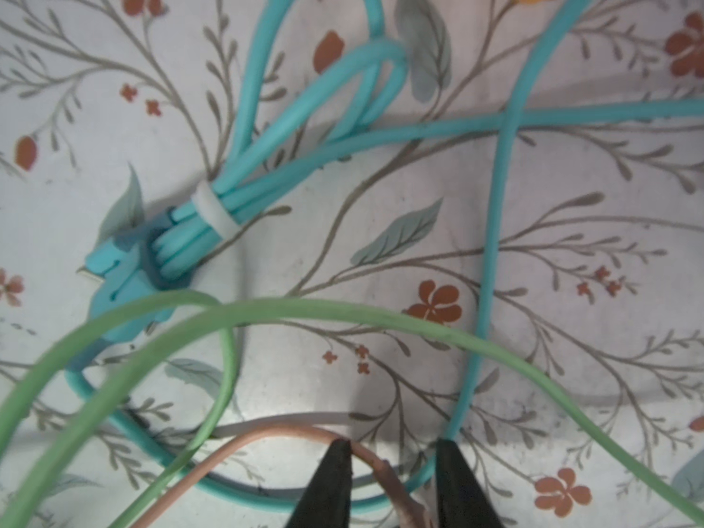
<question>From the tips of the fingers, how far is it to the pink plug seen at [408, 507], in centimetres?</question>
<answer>1.4</answer>
